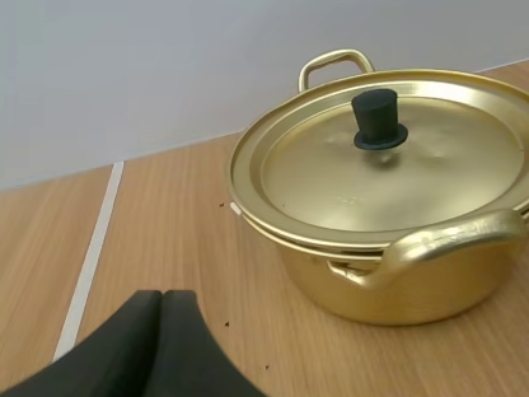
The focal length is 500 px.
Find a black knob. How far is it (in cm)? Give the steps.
Location: (379, 118)
Opposite edges: (376, 88), (381, 149)
Size in pixels = sqrt((381 - 376)^2 + (149 - 88)^2) = 61 px
Actual size ≈ 3.2 cm
Distance from the camera = focal length * actual size / size in pixels = 500 * 3.2 / 61 = 26.2 cm
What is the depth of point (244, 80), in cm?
45.8
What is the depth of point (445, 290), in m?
0.225
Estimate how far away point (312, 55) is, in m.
0.444
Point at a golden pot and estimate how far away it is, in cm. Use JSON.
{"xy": [413, 252], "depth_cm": 18.1}
